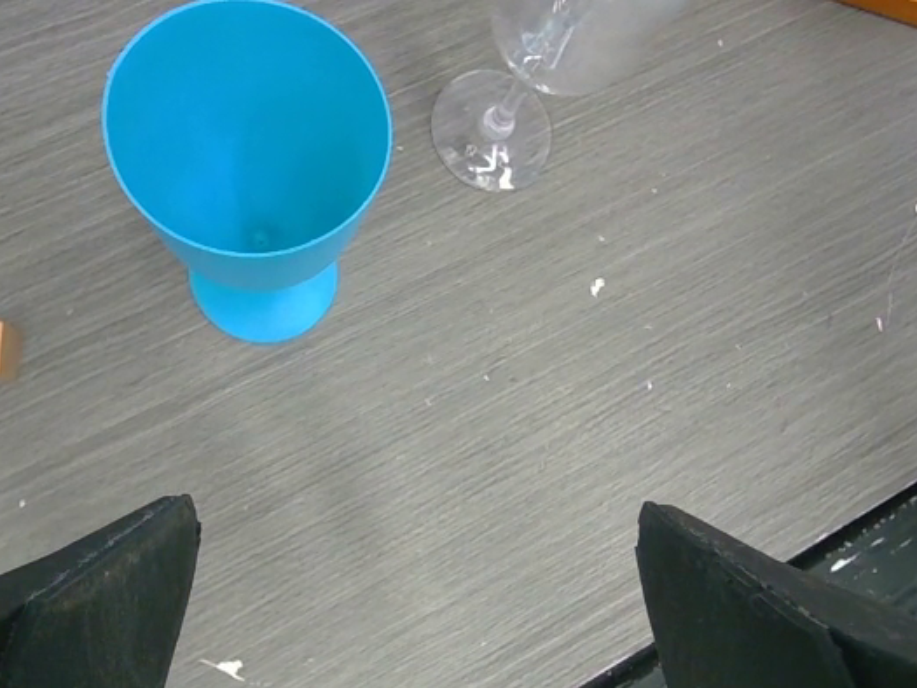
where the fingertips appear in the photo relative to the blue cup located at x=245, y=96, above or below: below
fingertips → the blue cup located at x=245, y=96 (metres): 0.19
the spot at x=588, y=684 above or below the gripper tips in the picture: below
